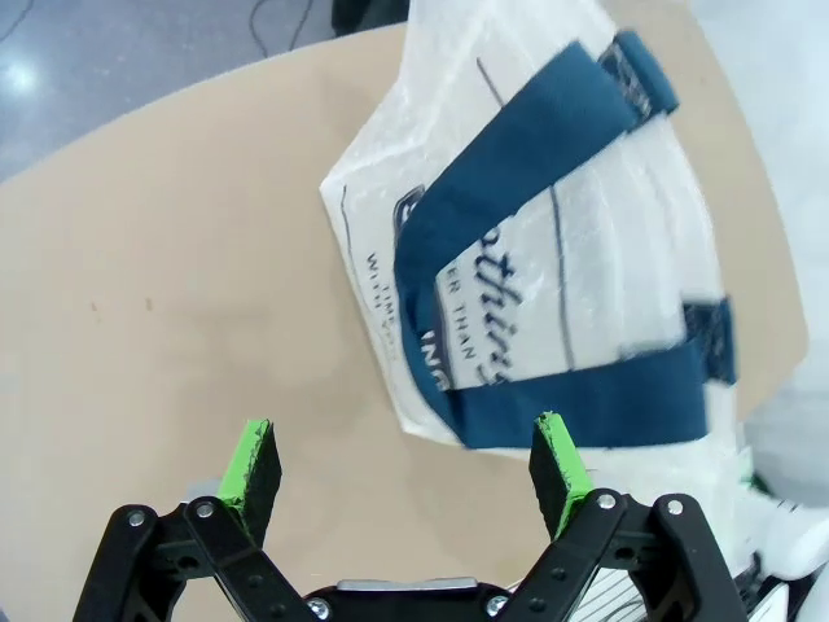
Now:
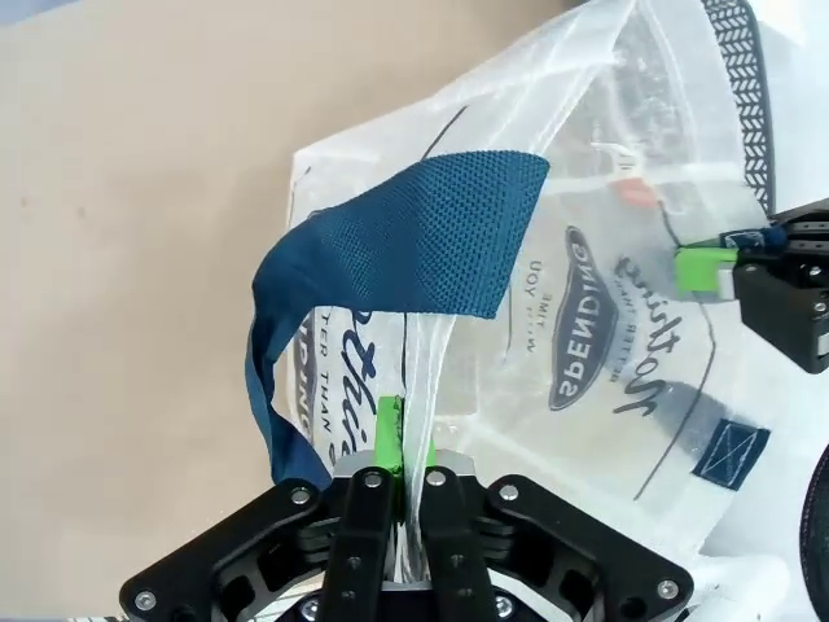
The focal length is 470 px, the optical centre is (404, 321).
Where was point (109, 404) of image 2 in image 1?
[206, 467]
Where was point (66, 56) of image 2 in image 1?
[98, 167]
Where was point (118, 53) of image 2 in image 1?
[144, 154]
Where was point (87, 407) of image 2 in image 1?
[185, 473]
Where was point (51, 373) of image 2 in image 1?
[145, 448]
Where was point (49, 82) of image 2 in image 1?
[89, 192]
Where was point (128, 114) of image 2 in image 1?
[168, 204]
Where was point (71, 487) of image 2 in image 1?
hidden
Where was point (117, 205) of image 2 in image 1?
[177, 284]
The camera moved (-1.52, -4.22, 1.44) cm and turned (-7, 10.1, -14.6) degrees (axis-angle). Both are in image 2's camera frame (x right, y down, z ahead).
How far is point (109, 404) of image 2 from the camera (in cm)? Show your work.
Same point in image 1: (206, 467)
Lens distortion: too large to triangulate
Estimated depth ≈ 34.0 cm
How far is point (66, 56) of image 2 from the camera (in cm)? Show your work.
Same point in image 1: (98, 167)
Lens distortion: too large to triangulate
Estimated depth ≈ 27.7 cm
